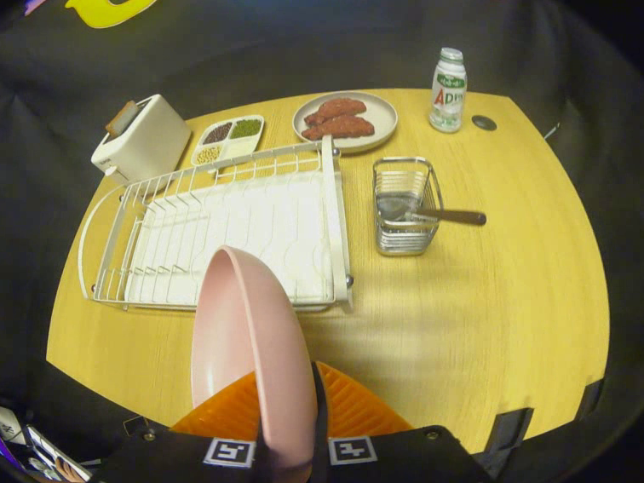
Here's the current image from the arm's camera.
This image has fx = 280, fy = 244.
Judging from the image, how far is the point at (471, 118) from the point at (488, 245) (m)? Approximately 0.323 m
I'm checking: the point at (84, 311) further than 0.2 m from the camera? Yep
What is the depth value of the point at (206, 353) (m)? Approximately 0.215 m
How far does the camera sit from the point at (471, 118) (m)? Approximately 0.453 m
In this image, is the point at (423, 134) over 0.2 m away from the camera? Yep
Which is closer: the point at (488, 245), the point at (288, 451)? The point at (288, 451)
